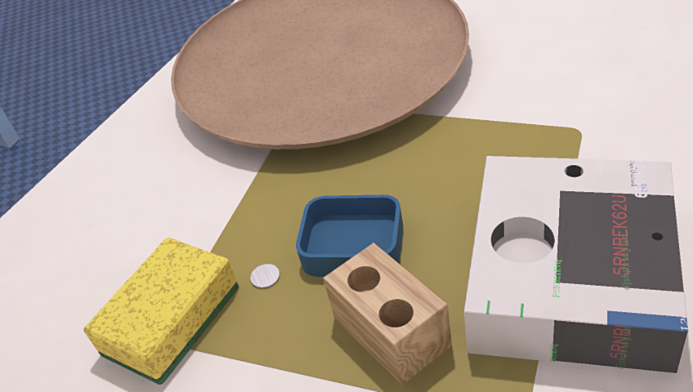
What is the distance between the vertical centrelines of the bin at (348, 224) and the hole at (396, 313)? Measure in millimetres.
102 millimeters
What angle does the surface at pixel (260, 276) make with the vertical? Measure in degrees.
90°
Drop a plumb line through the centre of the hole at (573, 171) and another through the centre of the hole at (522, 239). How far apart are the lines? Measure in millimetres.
70 millimeters
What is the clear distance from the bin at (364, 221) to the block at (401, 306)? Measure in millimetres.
6 millimeters
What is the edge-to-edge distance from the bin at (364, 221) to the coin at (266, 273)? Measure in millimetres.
16 millimeters
